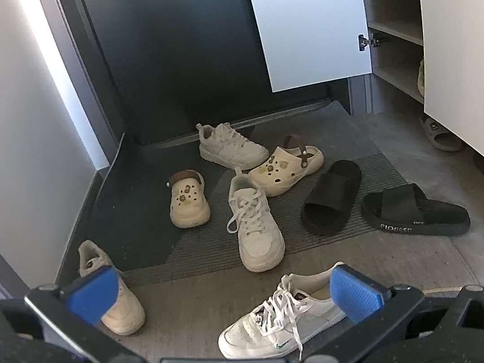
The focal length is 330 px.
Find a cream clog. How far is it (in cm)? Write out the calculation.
Position in the image: (285, 170)
Edges: (274, 150), (296, 183)
Size in the image = sqrt((296 - 274)^2 + (183 - 150)^2) = 40 px
Real size ≈ 11.4 cm
Depth = focal length * real size / size in the image = 330 * 11.4 / 40 = 94.0 cm
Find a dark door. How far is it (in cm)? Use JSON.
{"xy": [165, 15], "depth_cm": 112.1}
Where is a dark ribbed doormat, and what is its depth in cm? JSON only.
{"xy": [377, 174], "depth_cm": 90.5}
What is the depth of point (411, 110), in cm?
114.0
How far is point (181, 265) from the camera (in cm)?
82.5
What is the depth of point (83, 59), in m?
1.017
